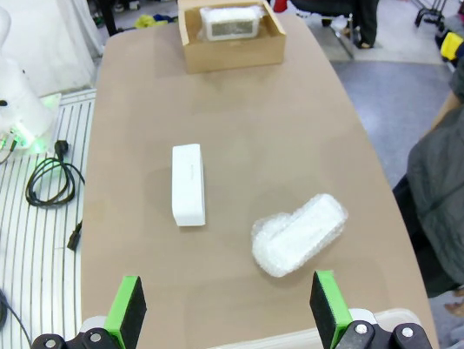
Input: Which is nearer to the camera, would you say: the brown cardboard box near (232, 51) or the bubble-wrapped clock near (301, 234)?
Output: The bubble-wrapped clock.
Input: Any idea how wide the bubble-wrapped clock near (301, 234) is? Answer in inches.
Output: Approximately 2.8 in.
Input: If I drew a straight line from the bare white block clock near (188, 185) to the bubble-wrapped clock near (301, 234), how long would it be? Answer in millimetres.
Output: Approximately 191 mm.
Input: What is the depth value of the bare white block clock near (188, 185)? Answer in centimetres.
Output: Approximately 50.2 cm.
